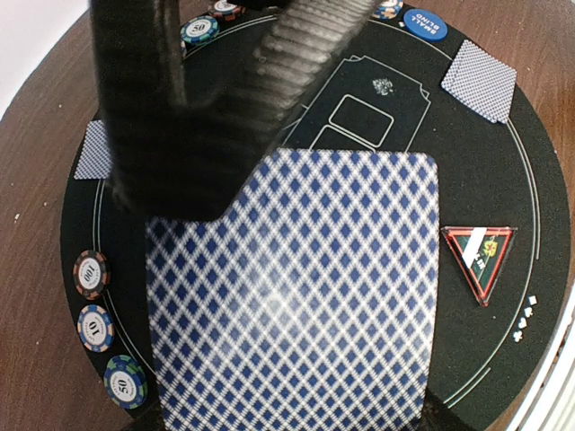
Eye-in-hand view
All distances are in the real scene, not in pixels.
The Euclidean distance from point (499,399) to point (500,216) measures 15.2 cm.
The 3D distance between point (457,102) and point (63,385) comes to 45.6 cm.
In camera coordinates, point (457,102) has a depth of 23.1 cm.
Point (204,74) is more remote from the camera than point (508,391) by 7.0 cm.
